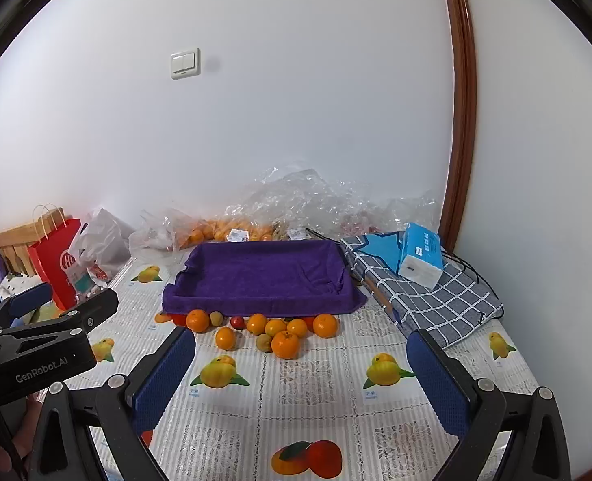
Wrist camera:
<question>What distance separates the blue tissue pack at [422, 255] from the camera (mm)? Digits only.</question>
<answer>456</answer>
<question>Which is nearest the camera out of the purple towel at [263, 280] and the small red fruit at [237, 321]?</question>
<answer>small red fruit</answer>
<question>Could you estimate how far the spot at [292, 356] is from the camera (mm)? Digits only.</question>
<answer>340</answer>
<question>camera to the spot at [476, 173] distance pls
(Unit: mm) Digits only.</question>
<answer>580</answer>
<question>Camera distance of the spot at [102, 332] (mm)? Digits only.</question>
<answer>360</answer>
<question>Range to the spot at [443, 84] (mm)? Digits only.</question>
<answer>543</answer>
